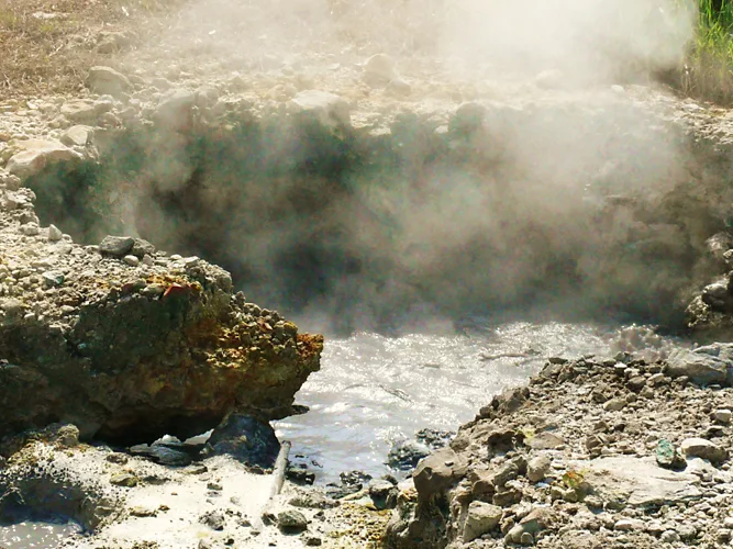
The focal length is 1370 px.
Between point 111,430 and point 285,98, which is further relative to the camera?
point 285,98

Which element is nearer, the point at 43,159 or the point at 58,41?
the point at 43,159

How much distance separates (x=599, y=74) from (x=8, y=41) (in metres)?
2.77

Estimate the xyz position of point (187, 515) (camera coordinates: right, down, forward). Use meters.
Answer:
(-0.51, 0.68, 3.89)

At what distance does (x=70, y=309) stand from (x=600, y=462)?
5.70 feet

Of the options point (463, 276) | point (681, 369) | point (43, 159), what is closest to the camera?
point (681, 369)

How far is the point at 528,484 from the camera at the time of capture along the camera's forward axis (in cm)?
352

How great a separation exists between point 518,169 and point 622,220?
50 cm

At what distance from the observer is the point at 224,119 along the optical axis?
579cm

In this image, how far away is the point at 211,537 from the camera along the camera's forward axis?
379 centimetres

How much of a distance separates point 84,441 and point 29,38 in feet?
9.33

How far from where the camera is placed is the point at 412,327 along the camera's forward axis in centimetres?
582

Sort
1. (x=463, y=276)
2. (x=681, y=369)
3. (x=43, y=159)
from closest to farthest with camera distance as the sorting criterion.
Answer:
(x=681, y=369) < (x=43, y=159) < (x=463, y=276)

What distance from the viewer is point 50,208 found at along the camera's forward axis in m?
5.15

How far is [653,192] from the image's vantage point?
5.82m

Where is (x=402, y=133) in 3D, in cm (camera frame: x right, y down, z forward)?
(16, -61, 590)

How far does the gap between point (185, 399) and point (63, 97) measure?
1.93 meters

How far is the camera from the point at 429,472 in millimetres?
3736

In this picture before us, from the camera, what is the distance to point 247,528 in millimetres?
3869

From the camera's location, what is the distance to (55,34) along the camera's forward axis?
21.6ft

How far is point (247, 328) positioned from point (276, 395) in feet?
0.86

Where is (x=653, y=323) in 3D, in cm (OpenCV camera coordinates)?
(122, 21, 581)

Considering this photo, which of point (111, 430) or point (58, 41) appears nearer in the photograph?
point (111, 430)
